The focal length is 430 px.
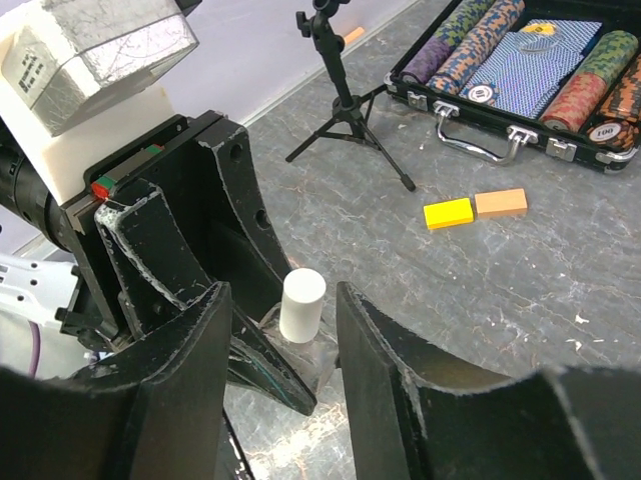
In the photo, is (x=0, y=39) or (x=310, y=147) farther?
(x=310, y=147)

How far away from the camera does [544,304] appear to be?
0.44 metres

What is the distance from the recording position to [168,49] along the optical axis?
11.7cm

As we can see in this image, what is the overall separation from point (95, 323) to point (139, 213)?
33.2cm

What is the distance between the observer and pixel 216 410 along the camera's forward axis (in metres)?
0.10

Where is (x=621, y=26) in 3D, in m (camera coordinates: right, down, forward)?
(0.350, -0.249, 0.530)

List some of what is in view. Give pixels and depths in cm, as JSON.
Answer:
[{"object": "cap", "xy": [302, 305], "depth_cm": 15.6}, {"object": "small black tripod", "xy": [347, 100], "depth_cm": 52.4}]

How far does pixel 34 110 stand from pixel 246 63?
0.64 metres

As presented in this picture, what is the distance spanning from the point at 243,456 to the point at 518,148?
0.45 meters

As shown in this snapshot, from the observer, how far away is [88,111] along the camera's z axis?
123 millimetres

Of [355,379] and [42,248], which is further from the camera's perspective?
[42,248]

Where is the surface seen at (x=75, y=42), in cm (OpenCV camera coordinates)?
(-5.9, -4.8, 10.0)

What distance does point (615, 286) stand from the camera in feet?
1.40

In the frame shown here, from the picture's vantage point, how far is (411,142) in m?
0.57

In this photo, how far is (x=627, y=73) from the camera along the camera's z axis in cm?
48.9

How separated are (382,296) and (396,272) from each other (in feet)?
0.10

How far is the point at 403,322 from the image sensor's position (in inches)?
18.40

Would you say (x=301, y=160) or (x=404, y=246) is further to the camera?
(x=301, y=160)
